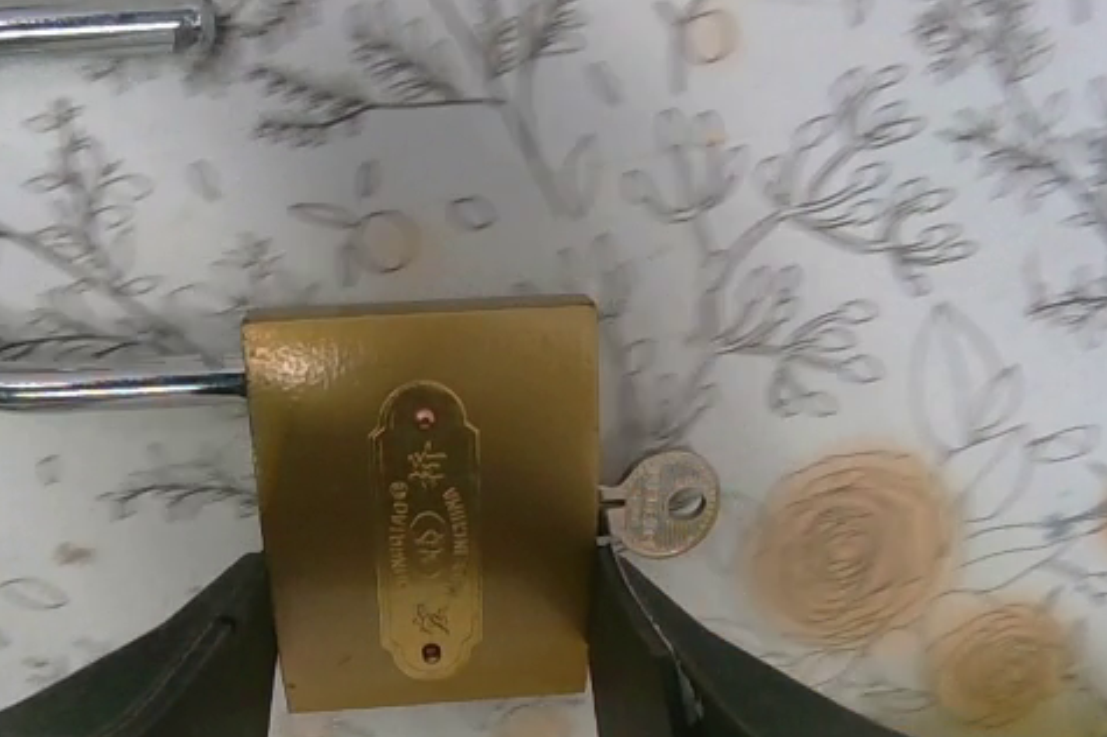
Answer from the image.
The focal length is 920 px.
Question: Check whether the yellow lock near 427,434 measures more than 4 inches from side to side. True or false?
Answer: false

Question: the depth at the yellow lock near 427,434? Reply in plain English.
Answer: Measured from the camera, the yellow lock near 427,434 is 5.3 inches away.

